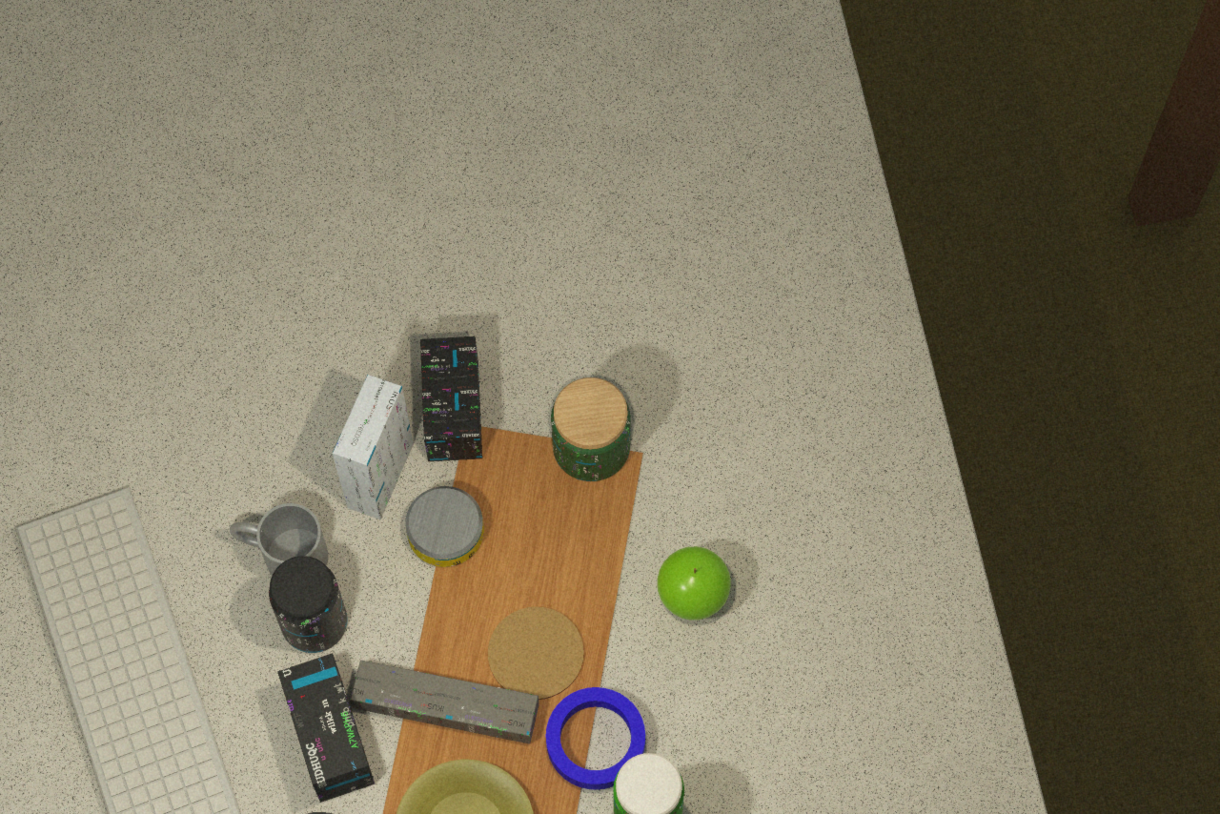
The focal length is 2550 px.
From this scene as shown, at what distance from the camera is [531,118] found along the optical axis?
3026 millimetres

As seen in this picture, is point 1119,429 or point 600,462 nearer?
point 600,462

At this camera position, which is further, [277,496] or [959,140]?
[959,140]

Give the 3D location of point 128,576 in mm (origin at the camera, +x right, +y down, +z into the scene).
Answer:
(-526, 185, 2790)

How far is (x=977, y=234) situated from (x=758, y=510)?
1.136m

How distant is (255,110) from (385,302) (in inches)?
11.80

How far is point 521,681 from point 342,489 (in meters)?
0.286

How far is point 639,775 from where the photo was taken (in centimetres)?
259.4

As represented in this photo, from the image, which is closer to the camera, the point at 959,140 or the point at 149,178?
the point at 149,178

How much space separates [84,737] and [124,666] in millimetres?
86

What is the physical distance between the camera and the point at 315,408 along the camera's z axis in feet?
9.460

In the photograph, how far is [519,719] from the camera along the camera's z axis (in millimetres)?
2706

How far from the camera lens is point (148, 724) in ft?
8.940

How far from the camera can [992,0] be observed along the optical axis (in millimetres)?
3993

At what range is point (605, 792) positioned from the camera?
8.899 feet

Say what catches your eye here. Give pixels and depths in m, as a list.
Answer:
- mug (284, 535): 2.821 m
- box (374, 446): 2.685 m

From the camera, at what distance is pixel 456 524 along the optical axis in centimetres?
278.9

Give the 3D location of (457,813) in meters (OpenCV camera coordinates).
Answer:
(-0.161, 0.429, 2.697)
